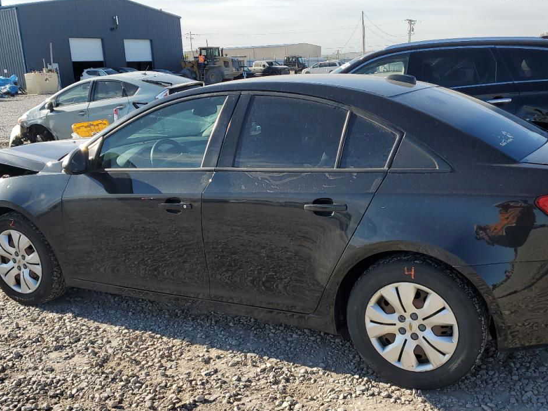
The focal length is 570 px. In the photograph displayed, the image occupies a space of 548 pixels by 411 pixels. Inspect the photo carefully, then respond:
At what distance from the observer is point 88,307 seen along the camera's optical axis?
4.48 metres

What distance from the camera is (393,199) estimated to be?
9.77 feet

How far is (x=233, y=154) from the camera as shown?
355 centimetres

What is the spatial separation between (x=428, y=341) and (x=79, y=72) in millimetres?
45914

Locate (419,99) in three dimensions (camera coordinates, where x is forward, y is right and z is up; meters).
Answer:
(3.30, 0.84, 0.61)

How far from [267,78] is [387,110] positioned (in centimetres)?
95

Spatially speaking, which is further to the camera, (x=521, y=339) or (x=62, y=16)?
(x=62, y=16)

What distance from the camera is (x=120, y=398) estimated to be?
321 centimetres

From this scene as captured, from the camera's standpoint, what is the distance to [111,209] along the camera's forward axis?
3931 millimetres

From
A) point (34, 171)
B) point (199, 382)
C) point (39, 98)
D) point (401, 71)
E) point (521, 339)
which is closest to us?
point (521, 339)

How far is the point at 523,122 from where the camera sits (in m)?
3.66

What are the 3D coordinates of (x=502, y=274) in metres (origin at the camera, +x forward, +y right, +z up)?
(2.74, 1.12, -0.34)

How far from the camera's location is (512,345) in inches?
112

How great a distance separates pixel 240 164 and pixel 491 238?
154 centimetres

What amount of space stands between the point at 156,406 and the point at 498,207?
6.82 feet

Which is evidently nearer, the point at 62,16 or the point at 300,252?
the point at 300,252

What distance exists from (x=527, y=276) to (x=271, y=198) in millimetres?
1442

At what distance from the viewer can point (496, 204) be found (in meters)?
2.75

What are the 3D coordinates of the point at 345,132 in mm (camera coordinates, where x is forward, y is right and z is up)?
(3235, 403, 415)

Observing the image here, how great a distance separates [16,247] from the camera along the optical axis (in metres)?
4.44

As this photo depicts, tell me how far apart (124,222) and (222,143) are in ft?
2.90

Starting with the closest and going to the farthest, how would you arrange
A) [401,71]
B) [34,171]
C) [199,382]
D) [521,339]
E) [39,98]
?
[521,339]
[199,382]
[34,171]
[401,71]
[39,98]

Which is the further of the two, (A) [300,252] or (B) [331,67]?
(B) [331,67]
